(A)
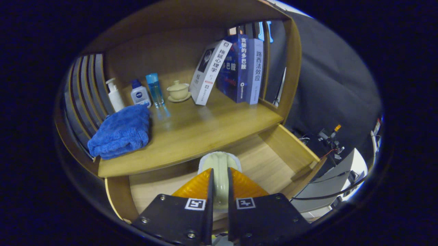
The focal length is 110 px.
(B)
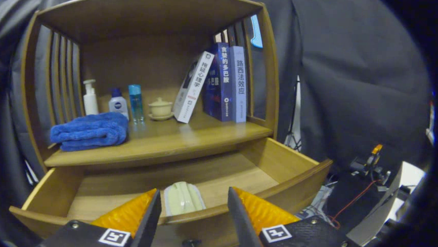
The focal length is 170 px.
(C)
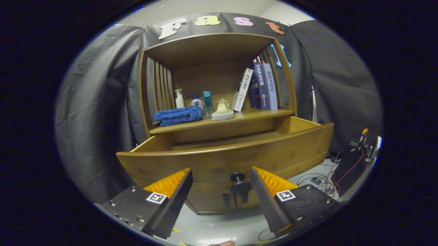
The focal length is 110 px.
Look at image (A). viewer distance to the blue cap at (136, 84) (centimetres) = 27.4
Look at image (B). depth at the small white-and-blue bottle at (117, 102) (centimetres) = 47.1
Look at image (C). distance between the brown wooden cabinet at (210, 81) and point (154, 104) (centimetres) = 42.0
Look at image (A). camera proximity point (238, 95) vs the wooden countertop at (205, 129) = wooden countertop at (205, 129)
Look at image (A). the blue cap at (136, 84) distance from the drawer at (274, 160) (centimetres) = 53.8
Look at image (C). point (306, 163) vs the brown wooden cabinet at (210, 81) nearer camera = point (306, 163)
